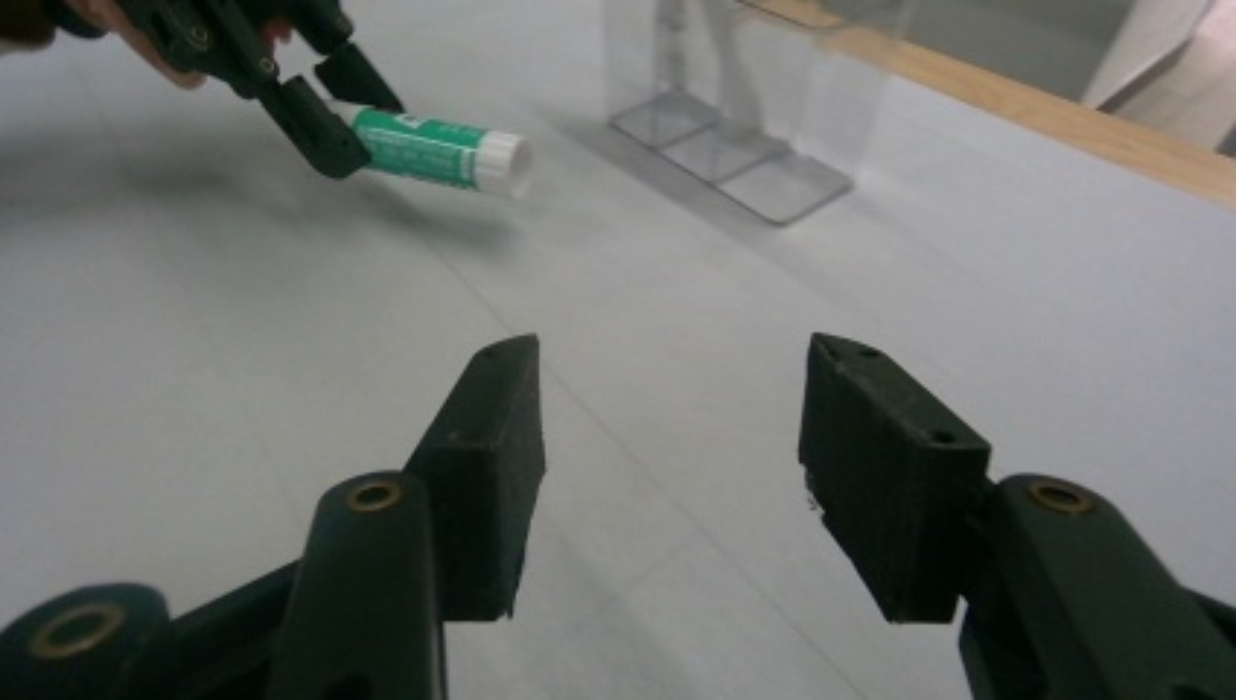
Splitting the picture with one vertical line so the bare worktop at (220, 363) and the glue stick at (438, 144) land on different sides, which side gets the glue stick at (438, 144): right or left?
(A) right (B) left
A

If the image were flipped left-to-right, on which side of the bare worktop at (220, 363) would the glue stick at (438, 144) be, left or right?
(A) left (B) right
A

